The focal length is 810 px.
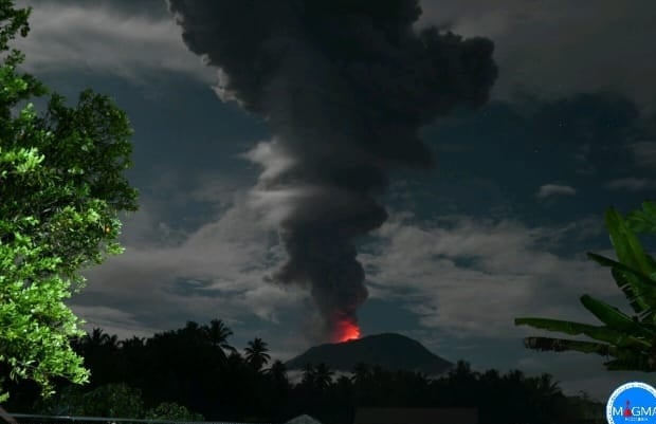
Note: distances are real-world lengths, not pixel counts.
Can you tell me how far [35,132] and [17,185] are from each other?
977mm

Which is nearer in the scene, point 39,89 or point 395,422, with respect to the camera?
point 39,89

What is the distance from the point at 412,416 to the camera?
77312 millimetres

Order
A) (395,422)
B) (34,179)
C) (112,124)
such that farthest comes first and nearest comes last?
(395,422), (112,124), (34,179)

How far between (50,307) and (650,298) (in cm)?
980

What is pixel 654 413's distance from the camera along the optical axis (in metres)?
9.77

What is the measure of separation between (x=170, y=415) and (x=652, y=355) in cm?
2680

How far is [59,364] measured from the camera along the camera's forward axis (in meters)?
13.2

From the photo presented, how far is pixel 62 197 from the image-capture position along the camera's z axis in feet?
48.2

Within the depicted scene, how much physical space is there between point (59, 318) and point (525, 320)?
7676 millimetres

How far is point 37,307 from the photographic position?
12.4 metres

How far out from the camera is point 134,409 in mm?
36562

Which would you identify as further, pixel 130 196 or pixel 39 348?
pixel 130 196

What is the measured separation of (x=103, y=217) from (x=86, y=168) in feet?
3.29

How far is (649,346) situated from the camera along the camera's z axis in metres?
13.3

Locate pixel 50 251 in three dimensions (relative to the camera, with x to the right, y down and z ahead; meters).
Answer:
(-5.13, 0.72, 14.94)

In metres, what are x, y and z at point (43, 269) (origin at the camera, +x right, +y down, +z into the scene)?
(-4.86, 0.98, 13.84)

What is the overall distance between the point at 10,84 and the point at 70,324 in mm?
4141

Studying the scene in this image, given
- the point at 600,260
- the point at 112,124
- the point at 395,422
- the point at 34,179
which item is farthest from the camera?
the point at 395,422

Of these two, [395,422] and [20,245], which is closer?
[20,245]

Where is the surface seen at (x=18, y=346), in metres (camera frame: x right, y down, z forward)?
(-4.86, 2.11, 12.70)

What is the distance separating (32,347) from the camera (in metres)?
12.9

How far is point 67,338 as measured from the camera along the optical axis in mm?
14117
